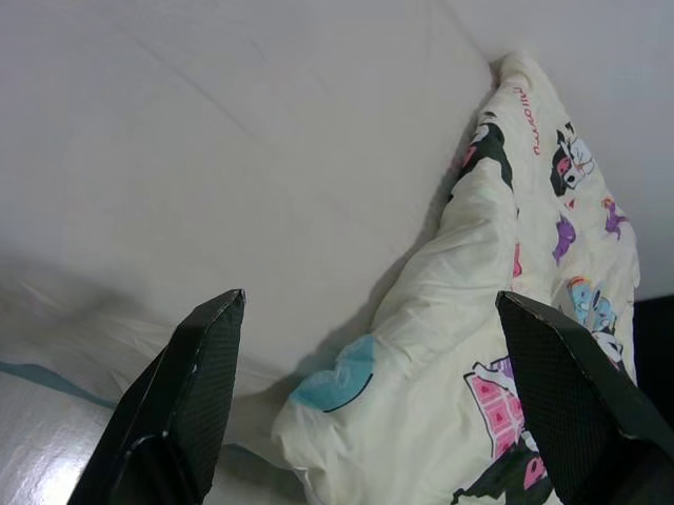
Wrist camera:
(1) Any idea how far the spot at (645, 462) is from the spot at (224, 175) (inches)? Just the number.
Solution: 13.8
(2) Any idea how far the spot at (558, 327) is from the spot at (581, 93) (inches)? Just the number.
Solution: 40.9
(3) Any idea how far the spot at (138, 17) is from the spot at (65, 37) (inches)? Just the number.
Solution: 2.8
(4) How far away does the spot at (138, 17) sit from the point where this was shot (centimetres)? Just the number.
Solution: 36.6
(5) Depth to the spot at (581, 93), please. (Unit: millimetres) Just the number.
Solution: 929
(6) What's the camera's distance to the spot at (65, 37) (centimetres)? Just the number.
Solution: 32.0
